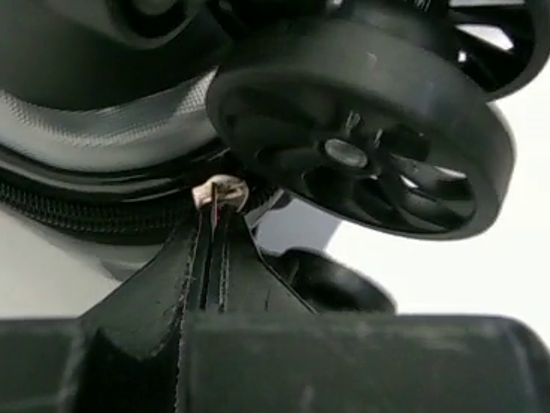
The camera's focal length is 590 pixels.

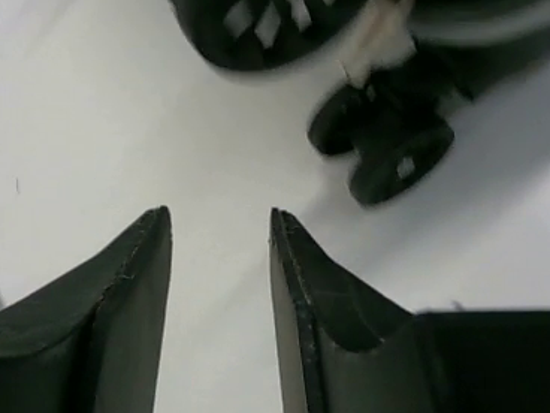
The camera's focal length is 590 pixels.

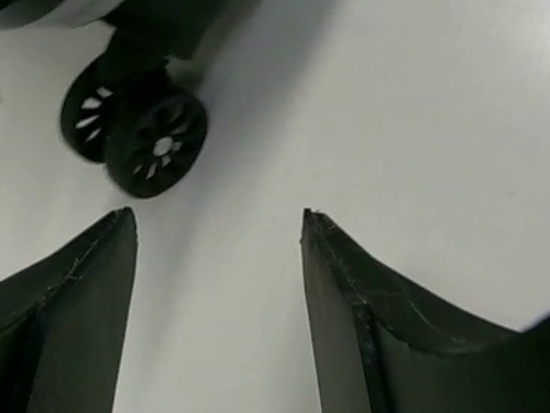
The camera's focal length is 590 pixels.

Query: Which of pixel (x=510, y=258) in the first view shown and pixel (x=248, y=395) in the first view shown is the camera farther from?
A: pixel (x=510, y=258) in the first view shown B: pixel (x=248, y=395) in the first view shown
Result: A
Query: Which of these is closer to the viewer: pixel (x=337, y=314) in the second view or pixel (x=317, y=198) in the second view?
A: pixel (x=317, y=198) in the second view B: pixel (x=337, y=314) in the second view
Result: B
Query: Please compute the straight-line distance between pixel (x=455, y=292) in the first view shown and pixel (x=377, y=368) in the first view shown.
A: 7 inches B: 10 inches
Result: B
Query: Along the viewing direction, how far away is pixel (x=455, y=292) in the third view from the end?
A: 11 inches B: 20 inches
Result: A
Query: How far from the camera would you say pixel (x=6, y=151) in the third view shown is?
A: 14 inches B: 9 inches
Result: A
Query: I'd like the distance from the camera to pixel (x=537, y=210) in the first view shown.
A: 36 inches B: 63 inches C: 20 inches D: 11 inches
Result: D
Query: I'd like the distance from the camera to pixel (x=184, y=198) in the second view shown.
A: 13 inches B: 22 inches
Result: A
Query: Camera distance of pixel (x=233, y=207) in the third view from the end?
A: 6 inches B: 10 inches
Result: A
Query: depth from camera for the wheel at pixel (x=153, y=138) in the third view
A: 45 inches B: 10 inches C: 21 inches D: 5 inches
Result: B
